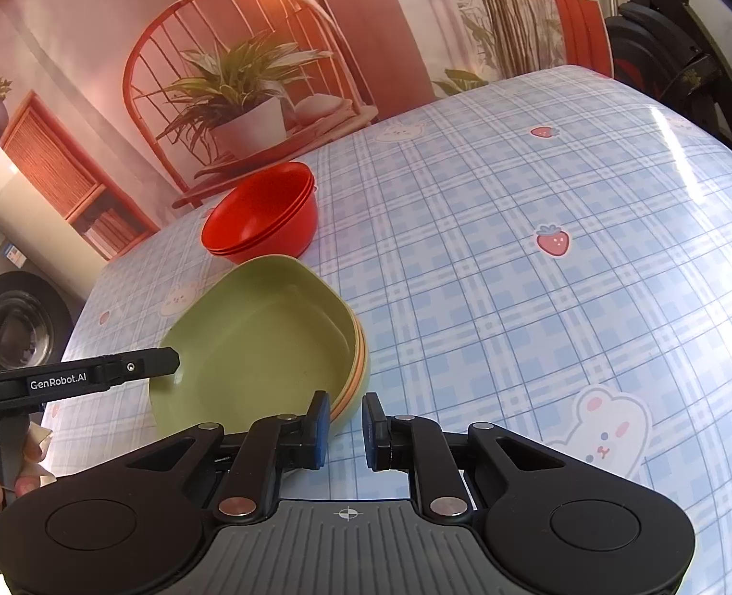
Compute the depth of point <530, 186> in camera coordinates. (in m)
0.271 m
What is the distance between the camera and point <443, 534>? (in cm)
4.8 cm
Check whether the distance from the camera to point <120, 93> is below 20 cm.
no
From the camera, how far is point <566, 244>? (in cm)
22.5 cm
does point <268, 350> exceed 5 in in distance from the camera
yes
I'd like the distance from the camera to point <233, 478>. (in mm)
61 mm
